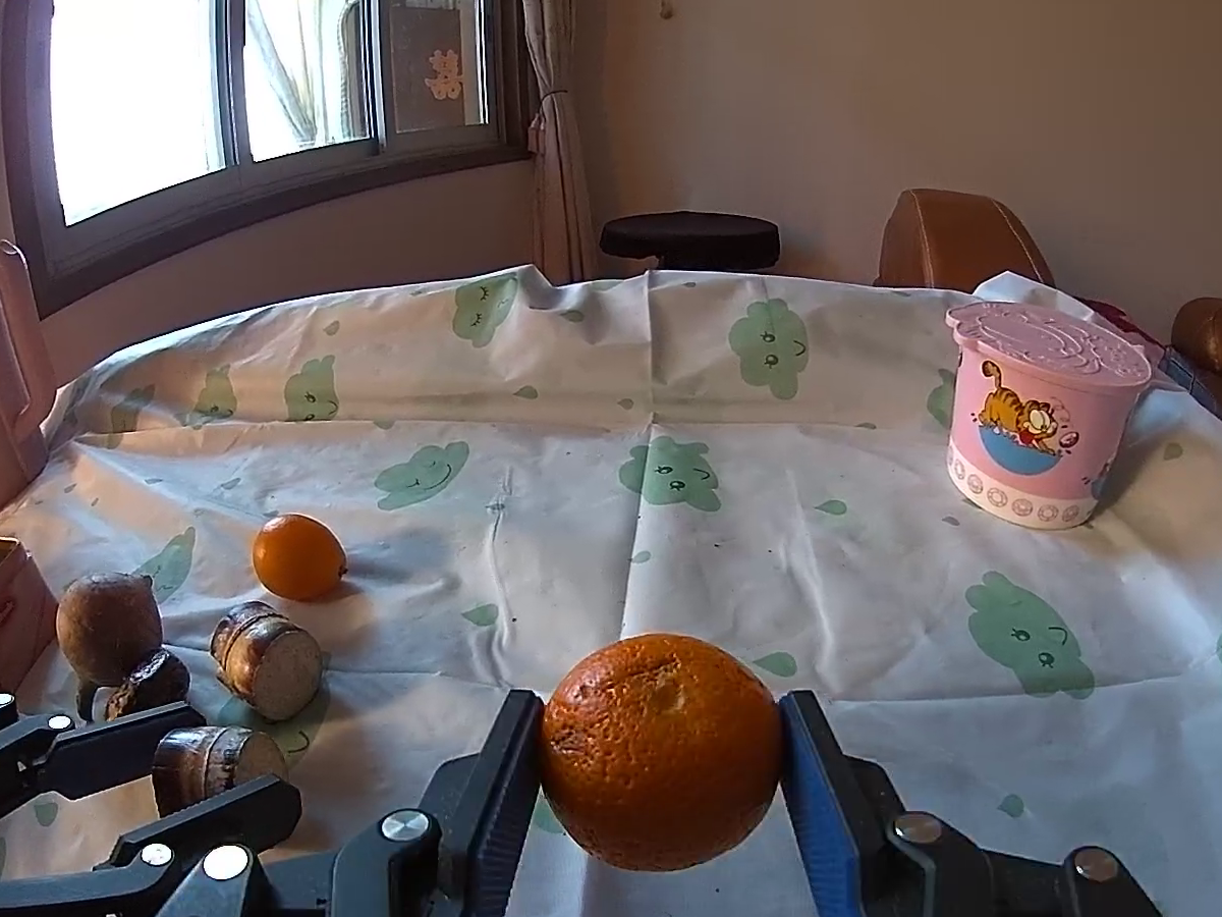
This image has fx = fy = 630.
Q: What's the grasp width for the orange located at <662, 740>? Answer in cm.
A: 4.1 cm.
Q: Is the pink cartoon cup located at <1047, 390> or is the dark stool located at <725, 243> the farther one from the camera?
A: The dark stool.
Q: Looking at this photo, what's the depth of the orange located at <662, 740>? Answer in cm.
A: 9.7 cm.
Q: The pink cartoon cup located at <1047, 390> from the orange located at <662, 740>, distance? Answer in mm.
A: 219 mm.
